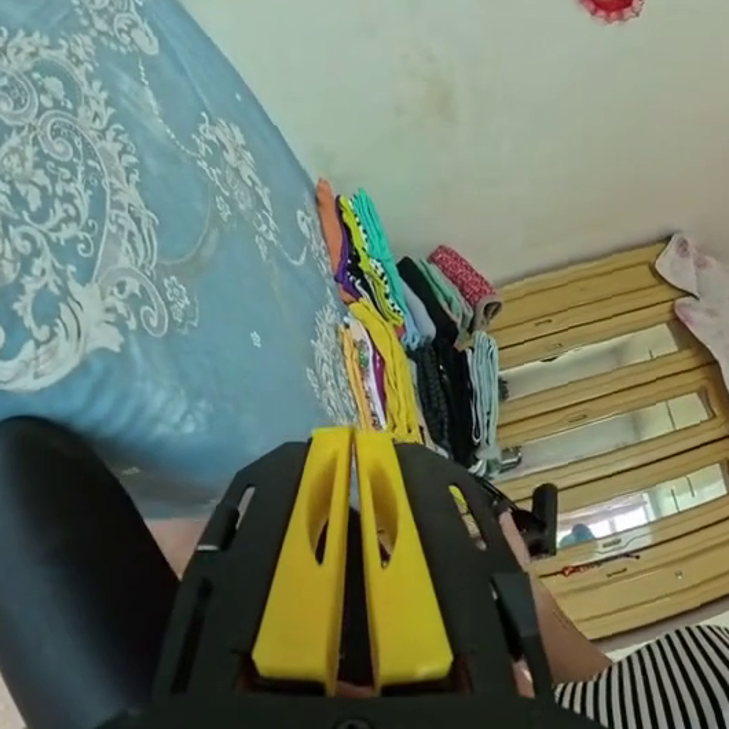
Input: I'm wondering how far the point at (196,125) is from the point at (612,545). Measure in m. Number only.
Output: 2.66
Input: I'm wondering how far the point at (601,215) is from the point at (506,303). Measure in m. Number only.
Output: 0.85
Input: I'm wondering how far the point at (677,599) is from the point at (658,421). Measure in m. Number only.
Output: 1.08
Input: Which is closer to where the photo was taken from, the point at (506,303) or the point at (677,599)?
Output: point at (677,599)
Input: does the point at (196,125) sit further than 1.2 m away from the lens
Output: No.
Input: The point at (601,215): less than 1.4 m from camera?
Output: No.
